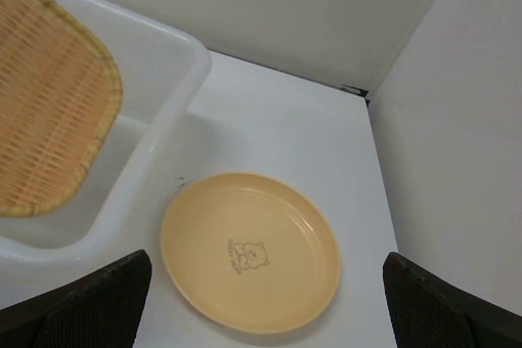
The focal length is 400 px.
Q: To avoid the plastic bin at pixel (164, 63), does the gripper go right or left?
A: right
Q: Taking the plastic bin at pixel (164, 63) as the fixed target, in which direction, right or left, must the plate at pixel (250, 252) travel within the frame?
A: left
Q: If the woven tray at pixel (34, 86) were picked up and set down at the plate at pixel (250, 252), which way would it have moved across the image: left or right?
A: right
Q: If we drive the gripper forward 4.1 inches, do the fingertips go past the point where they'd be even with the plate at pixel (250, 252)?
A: no
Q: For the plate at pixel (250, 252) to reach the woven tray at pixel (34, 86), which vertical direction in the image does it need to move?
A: up
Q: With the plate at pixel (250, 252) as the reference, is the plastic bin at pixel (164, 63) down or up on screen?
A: up
